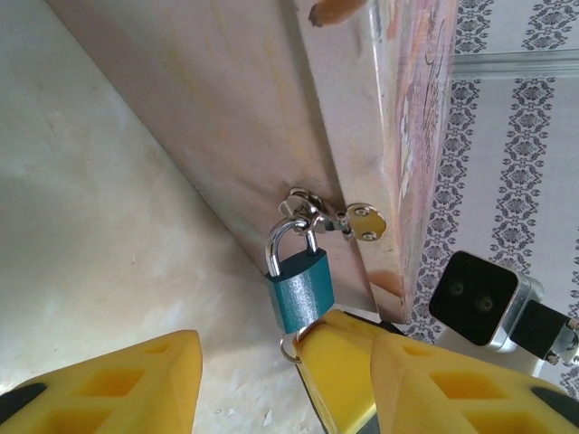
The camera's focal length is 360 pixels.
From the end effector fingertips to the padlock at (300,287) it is 4 cm.
